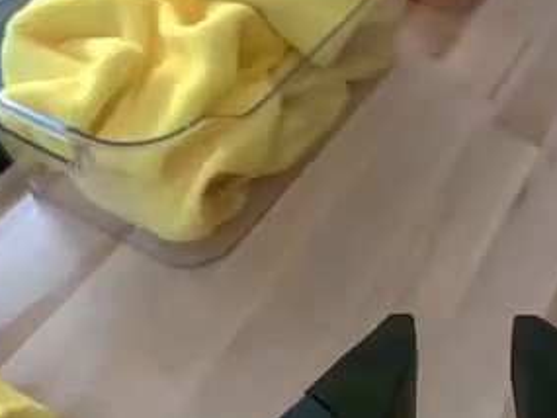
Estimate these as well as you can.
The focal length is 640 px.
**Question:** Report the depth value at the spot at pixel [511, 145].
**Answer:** about 15.3 inches

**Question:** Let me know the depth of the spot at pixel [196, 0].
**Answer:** about 13.8 inches

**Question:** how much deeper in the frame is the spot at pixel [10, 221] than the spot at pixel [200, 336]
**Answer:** about 2.5 inches

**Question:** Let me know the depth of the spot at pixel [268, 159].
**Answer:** about 14.3 inches

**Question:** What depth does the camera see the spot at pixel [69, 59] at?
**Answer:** about 13.2 inches

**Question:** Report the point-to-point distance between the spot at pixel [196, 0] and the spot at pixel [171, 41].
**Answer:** about 1.2 inches

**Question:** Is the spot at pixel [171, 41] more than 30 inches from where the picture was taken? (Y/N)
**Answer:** N

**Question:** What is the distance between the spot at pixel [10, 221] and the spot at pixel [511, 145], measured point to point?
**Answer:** about 11.8 inches

